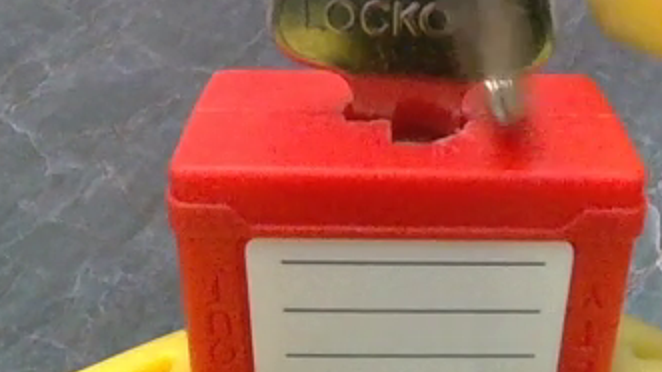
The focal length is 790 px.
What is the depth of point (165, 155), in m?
0.34
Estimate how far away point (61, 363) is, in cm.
27.1
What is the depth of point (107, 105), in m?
0.36
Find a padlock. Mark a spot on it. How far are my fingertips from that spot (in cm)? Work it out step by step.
Where the fingertips would meet: at (404, 367), depth ≈ 9.4 cm
Padlock: at (407, 243), depth ≈ 6.1 cm
Forward = object depth - fingertip depth = 6.1 - 9.4 = -3.3 cm
Right of the fingertips ≈ 0.0 cm
Down from the fingertips ≈ -2.2 cm
Distance = sqrt(forward^2 + right^2 + down^2) = sqrt((-3.3)^2 + 0.0^2 + (-2.2)^2) = 4.0 cm
